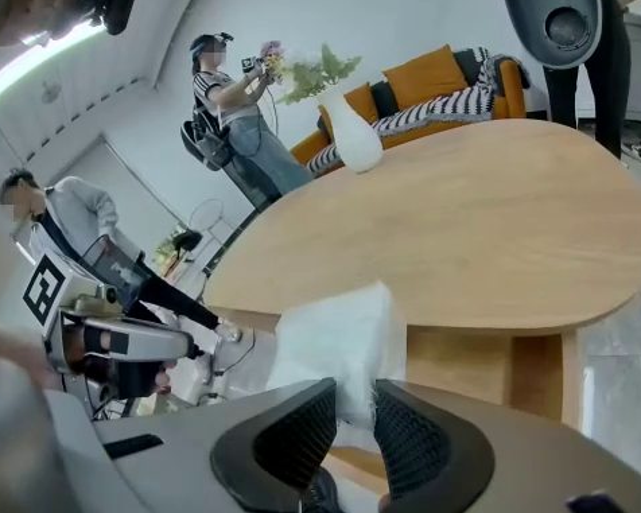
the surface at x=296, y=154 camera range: 66 in
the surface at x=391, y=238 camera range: 10 in
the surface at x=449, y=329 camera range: 5 in
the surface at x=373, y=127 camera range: 51 in
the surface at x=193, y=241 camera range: 107 in
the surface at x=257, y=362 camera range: 37 in
